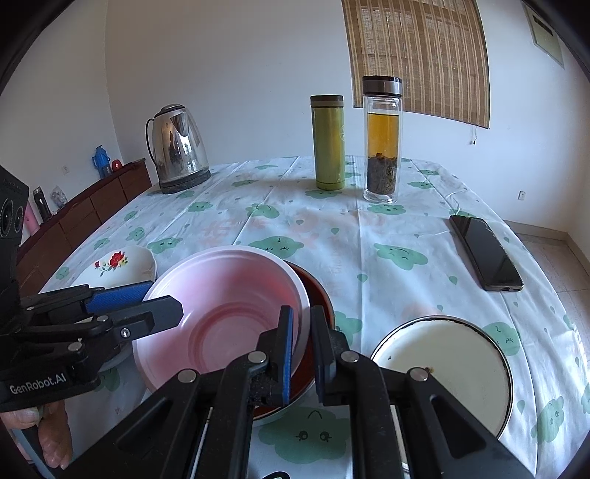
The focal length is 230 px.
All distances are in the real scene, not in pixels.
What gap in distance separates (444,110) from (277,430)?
1.96 m

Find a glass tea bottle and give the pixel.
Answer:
[381,140]

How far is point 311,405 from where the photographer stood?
5.25 inches

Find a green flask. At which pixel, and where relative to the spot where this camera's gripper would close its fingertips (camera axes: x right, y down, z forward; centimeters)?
(328, 142), offset (5.4, -23.8, 24.2)

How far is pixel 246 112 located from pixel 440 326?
1858 mm

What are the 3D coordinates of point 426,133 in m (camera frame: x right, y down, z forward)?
(0.977, -0.909, 1.332)

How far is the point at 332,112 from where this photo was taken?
1.104 ft

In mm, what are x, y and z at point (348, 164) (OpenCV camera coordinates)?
(134, -233, 552)

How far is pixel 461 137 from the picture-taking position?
1.25 m

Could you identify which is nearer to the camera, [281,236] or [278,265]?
[278,265]

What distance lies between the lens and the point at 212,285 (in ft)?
0.54

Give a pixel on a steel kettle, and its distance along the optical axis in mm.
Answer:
[179,147], 493 mm

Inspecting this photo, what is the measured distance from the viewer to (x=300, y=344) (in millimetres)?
107

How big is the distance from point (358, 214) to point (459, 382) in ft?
0.89

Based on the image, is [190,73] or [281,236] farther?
[190,73]

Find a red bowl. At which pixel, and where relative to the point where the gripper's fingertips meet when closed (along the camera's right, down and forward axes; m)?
[316, 294], offset (0.012, -0.010, 0.015)

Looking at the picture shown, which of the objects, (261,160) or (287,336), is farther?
(261,160)

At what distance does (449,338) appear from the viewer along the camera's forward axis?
0.399ft

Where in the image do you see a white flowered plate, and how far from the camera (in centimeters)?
[118, 266], 23.2 centimeters

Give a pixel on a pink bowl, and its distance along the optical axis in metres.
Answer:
[225, 306], 0.171 metres

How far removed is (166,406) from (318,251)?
23.5cm

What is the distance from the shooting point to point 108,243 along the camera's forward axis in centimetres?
35.8

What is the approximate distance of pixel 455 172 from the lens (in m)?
1.43
